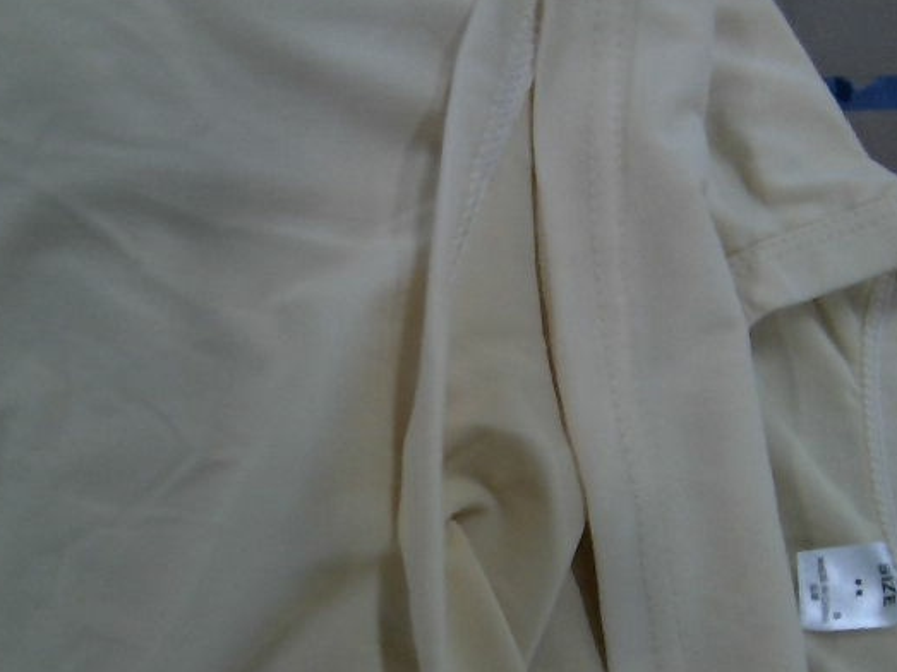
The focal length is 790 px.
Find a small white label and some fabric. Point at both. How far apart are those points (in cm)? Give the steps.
Small white label: at (851, 590), depth ≈ 19.1 cm
Fabric: at (383, 376), depth ≈ 19.2 cm
Gap in the image plane ≈ 12.4 cm
Depth gap = 19.2 - 19.1 = 0.1 cm
Straight-line distance = √(gap in the image plane² + depth gap²) = √(12.4² + 0.1²) = 12.4 cm
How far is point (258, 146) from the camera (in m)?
0.202
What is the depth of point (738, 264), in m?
0.200
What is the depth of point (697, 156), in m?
0.197
